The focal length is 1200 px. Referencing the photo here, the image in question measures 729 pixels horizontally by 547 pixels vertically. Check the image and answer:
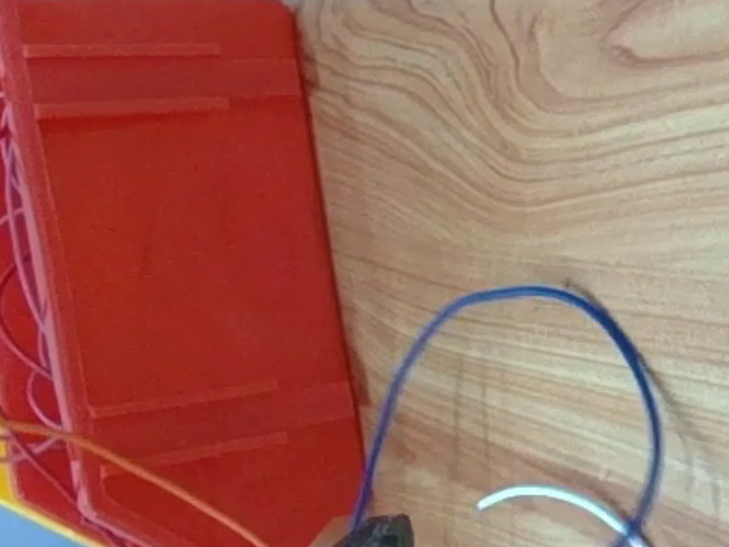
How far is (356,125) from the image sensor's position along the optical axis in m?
0.328

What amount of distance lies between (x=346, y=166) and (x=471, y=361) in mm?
79

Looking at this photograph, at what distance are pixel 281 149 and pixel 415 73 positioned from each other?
0.068 m

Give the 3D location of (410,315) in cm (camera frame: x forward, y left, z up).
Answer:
(30.8, -1.3, -1.1)

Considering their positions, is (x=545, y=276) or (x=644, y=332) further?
(x=545, y=276)

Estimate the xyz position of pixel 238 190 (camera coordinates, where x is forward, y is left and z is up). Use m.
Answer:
(0.342, 0.032, 0.022)

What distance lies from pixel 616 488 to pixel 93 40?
0.184 metres

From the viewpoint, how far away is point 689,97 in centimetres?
19.9

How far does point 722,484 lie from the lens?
19.9cm

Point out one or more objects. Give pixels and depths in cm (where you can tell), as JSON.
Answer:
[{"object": "red bin", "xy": [164, 246], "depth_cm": 33.2}, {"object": "blue cable", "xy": [569, 298]}, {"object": "white cable", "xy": [569, 493]}]

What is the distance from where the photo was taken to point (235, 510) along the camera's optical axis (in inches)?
12.79

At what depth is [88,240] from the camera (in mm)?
324

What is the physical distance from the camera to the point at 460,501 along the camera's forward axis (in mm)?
294

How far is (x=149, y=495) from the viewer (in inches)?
12.38

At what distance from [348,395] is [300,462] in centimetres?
2.3

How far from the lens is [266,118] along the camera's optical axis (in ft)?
1.144
